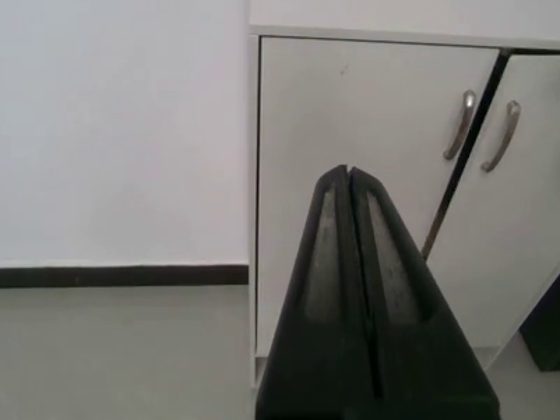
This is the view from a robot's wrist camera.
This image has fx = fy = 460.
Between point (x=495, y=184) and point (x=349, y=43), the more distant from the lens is point (x=495, y=184).
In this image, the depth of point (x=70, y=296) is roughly 99 centimeters.
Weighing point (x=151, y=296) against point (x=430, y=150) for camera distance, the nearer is point (x=430, y=150).
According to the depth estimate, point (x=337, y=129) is 45 centimeters from the camera.
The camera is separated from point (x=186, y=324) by 96 centimeters.
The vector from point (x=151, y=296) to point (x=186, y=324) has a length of 10 centimeters.
